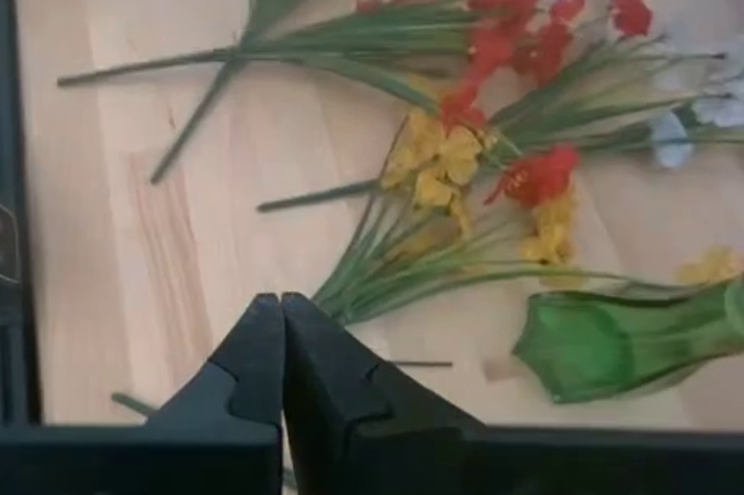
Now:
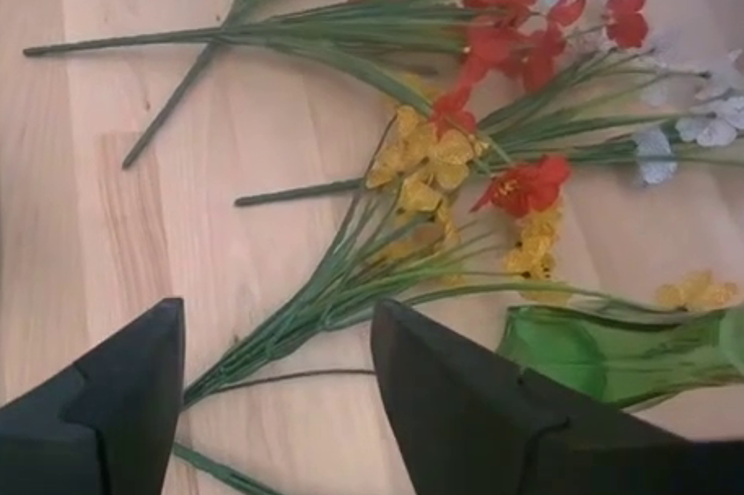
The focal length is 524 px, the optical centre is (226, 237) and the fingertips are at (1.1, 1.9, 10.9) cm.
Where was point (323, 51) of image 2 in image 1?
[334, 61]
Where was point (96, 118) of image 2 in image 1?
[125, 138]
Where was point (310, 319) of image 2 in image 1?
[333, 314]
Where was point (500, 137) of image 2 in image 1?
[512, 131]
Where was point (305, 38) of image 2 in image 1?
[317, 50]
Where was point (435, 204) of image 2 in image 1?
[448, 199]
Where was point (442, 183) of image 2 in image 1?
[453, 178]
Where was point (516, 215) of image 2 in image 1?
[531, 205]
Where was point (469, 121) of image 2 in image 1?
[478, 117]
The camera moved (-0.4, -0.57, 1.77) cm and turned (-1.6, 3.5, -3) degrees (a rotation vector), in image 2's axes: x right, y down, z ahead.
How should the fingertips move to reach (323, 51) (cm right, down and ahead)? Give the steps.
In image 1: (334, 61)
Lens distortion: small
With the camera's turn undone = (334, 61) rotated by (1.6, -3.5, 3) degrees = (311, 52)
Parallax in x = 311 - 323 = -12 px
Pixels from centre = 311 - 226 = 85 px
Depth = (focal length * move right - pixels from centre * move ahead) / parallax = (524 * (-0.4) - 85 * 1.77) / (-12) = (-209.6 - 150.45) / (-12) = -360.05 / (-12) = 30.0 cm
Right of the camera = (x - centre x) * depth / focal length = (323 - 226) * 30.0 / 524 = 5.6 cm
Down from the camera = (y - centre y) * depth / focal length = (51 - 237) * 30.0 / 524 = -10.6 cm
Offset = (right, down, depth) - fingertips = (5.6, -10.6, 30.0) - (1.1, 1.9, 10.9) = (4.5, -12.5, 19.1) cm
Would the fingertips close on that exact spot? no
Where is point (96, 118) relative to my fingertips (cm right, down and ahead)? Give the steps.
In image 1: (125, 138)
Lens distortion: small
With the camera's turn undone = (125, 138) rotated by (1.6, -3.5, 3) degrees = (97, 115)
Parallax in y = 115 - 118 = -3 px, too small to triangulate
Depth by eye ~ 30.0 cm
Right of the camera = (x - centre x) * depth / focal length = (96 - 226) * 30.0 / 524 = -7.4 cm
Down from the camera = (y - centre y) * depth / focal length = (118 - 237) * 30.0 / 524 = -6.8 cm
Offset = (right, down, depth) - fingertips = (-7.4, -6.8, 30.0) - (1.1, 1.9, 10.9) = (-8.5, -8.7, 19.1) cm
Would the fingertips close on that exact spot? no
